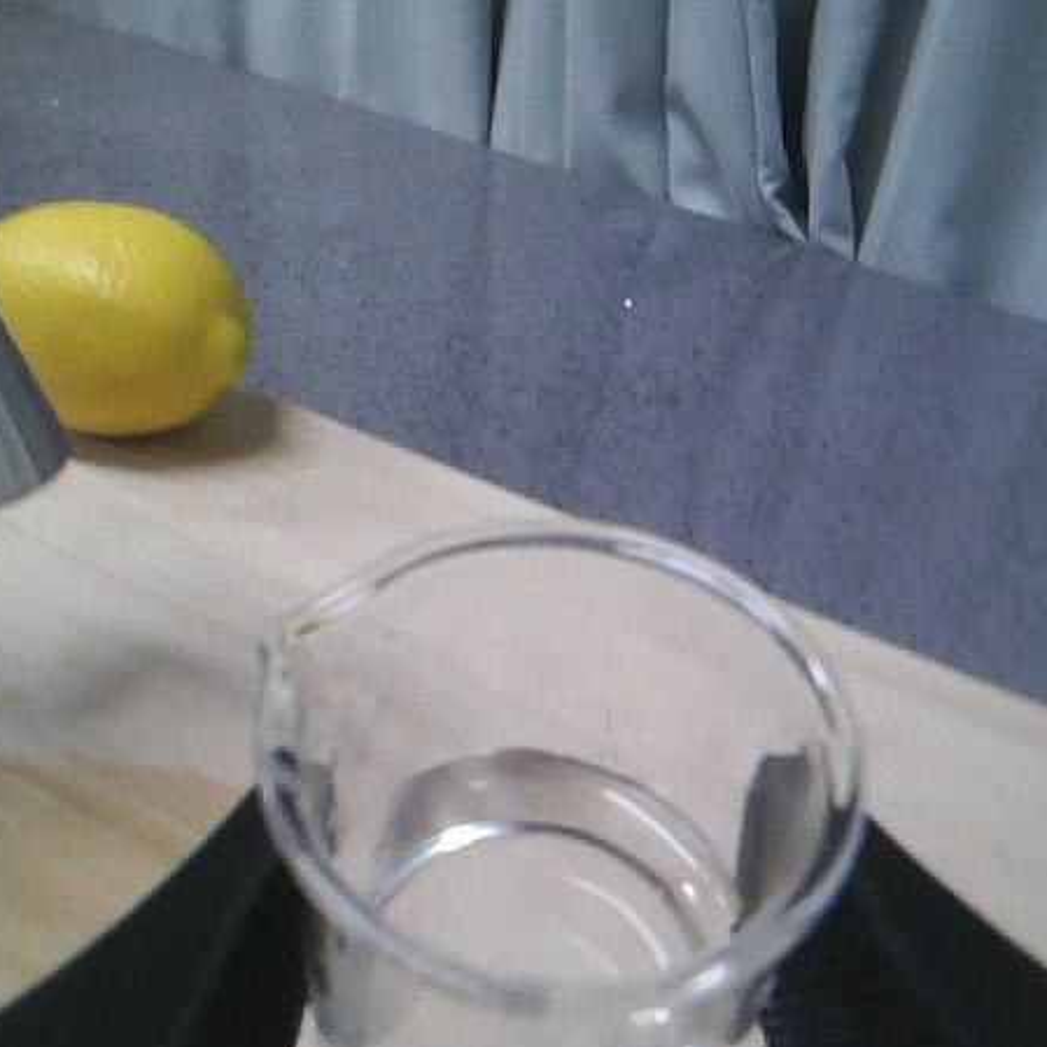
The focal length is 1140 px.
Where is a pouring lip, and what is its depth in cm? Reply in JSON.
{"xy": [738, 961], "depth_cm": 8.7}
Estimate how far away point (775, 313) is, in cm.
53.3
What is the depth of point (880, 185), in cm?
57.6
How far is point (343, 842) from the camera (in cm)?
13.0
